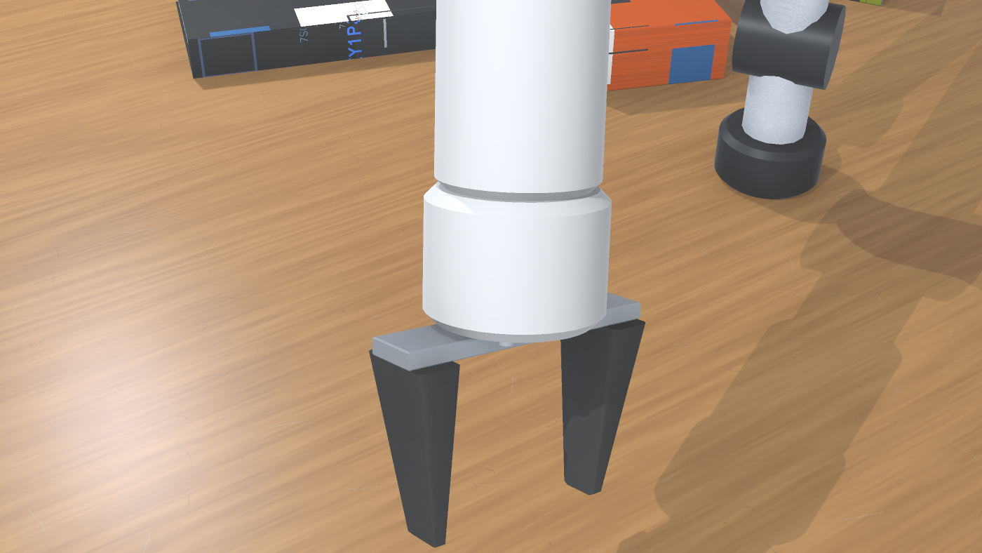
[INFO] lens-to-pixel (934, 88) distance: 94.5 cm.
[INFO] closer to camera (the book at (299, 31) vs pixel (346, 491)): Pixel (346, 491).
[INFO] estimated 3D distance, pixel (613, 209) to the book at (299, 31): 29.2 cm.
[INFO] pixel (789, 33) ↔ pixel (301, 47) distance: 37.3 cm.
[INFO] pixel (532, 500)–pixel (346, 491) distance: 8.9 cm.
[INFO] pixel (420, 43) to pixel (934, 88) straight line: 38.7 cm.
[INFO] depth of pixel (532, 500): 61.1 cm.
